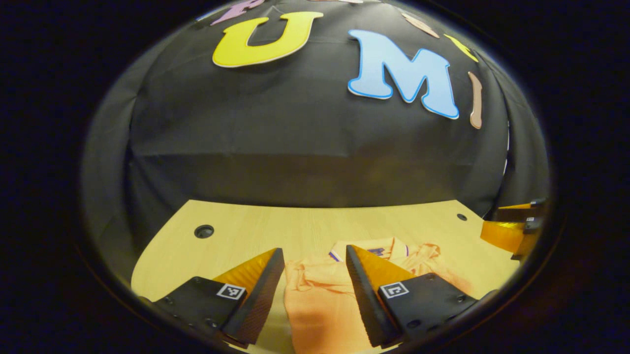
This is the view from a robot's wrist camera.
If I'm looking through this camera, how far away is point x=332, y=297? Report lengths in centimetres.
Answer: 19.7 cm, roughly.
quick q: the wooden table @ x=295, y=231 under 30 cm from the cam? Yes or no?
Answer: no
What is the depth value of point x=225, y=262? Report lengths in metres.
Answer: Looks like 0.241 m.
